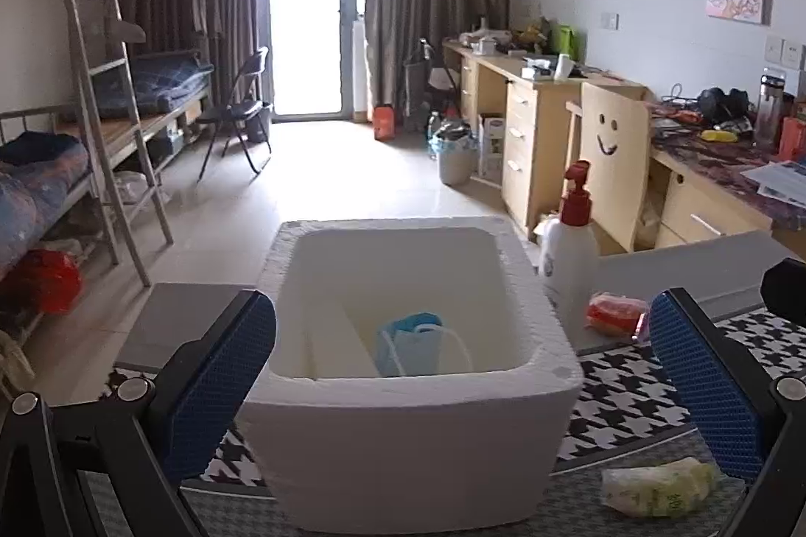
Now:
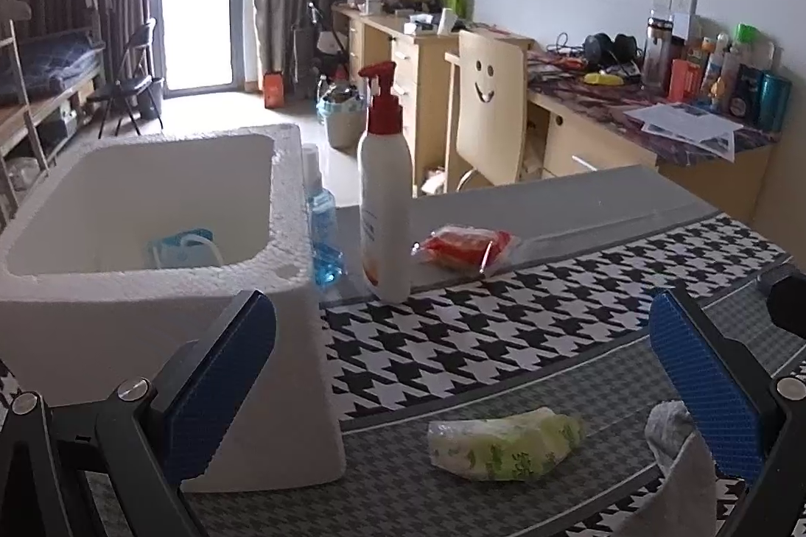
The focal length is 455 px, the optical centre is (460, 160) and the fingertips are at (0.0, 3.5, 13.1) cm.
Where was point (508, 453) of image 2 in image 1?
[665, 494]
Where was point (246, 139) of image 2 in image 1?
[467, 232]
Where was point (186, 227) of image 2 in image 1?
[412, 311]
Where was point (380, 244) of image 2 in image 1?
[560, 317]
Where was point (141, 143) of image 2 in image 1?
[358, 225]
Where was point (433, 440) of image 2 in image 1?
[607, 485]
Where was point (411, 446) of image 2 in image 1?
[583, 489]
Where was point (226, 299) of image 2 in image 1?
[522, 398]
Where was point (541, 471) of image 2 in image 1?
[687, 508]
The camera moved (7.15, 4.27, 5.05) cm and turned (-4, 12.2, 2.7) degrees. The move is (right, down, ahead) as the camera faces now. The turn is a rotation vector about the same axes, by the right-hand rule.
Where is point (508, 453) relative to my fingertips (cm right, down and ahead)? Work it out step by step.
In image 1: (665, 494)
Lens distortion: too large to triangulate
Depth ≈ 21.6 cm
Right of the camera ≈ 2.7 cm
Down from the camera ≈ 16.4 cm
Offset = (right, down, depth) − fingertips = (2.7, 16.4, 21.6) − (0.0, 3.5, 13.1) = (2.7, 12.9, 8.5) cm
Would the fingertips close on that exact spot? no
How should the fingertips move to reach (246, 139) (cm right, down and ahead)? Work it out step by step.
In image 1: (467, 232)
Lens distortion: too large to triangulate
Depth ≈ 26.2 cm
Right of the camera ≈ -13.4 cm
Down from the camera ≈ -1.3 cm
Offset = (right, down, depth) − fingertips = (-13.4, -1.3, 26.2) − (0.0, 3.5, 13.1) = (-13.4, -4.8, 13.1) cm
Would the fingertips close on that exact spot? no
